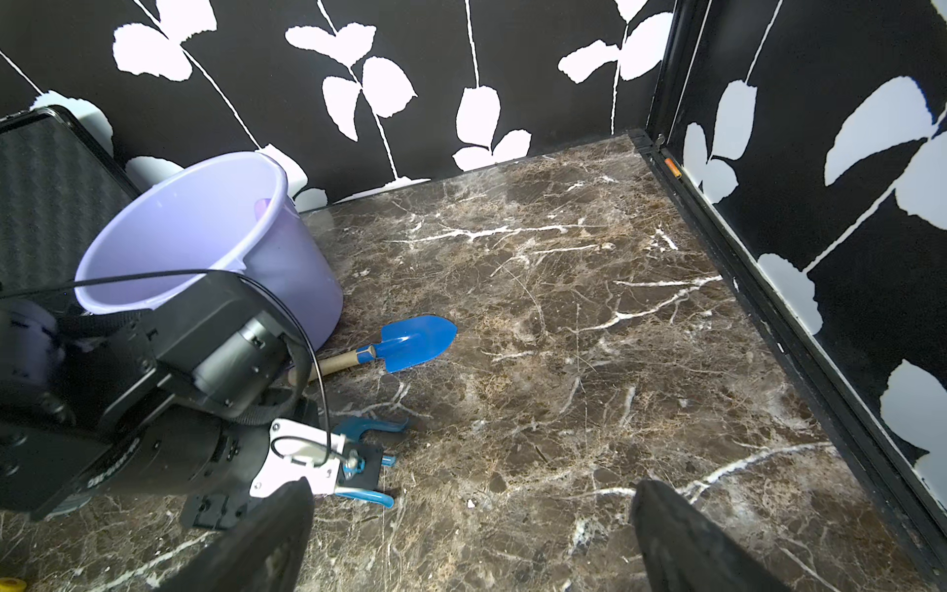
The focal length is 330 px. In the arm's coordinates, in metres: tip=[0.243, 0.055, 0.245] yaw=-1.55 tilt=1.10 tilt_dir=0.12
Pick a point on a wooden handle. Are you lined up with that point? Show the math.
Wooden handle: at (339, 364)
Going straight down, the gripper lands at: (527, 538)
Error right in the picture ~ -0.209 m
Error up in the picture ~ 0.164 m
Picture right, in the arm's axes = (cos(yaw), sin(yaw)) = (cos(-1.55), sin(-1.55)) = (0.021, -1.000)
Picture up, in the arm's axes = (-sin(yaw), cos(yaw)) = (1.000, 0.021)
Move = error right * picture right + error up * picture up = -0.209 * (0.021, -1.000) + 0.164 * (1.000, 0.021) = (0.160, 0.212) m
New position = tip + move = (0.243, 0.055) + (0.160, 0.212) = (0.403, 0.267) m
Distance to move = sqrt(0.160**2 + 0.212**2) = 0.266 m
Lined up (within 0.02 m)? 0.266 >= 0.02, so no
